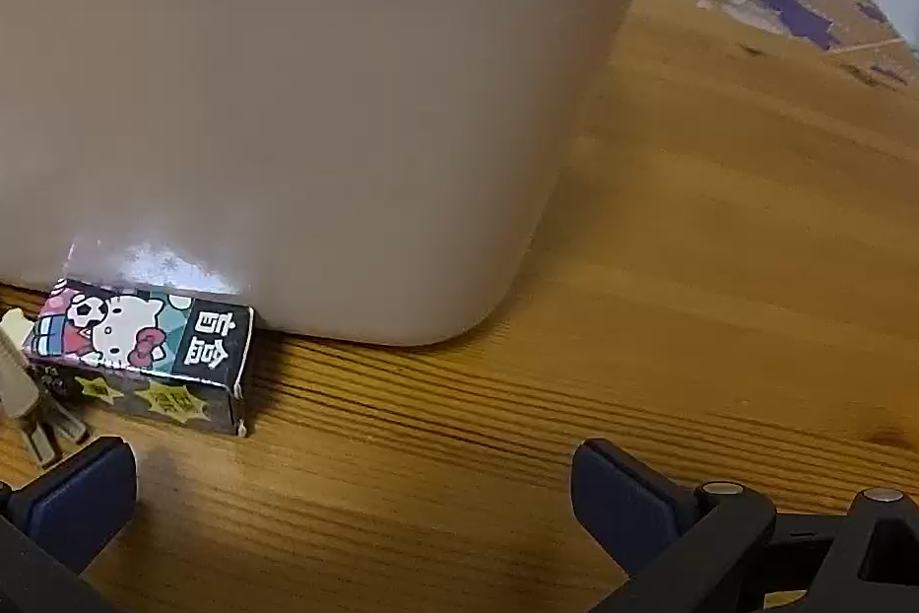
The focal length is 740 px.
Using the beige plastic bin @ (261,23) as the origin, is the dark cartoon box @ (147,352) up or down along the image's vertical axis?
down
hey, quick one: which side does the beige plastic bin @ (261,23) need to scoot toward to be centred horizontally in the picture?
right
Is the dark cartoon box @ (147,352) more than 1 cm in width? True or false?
true
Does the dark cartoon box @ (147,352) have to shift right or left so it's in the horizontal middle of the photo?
right
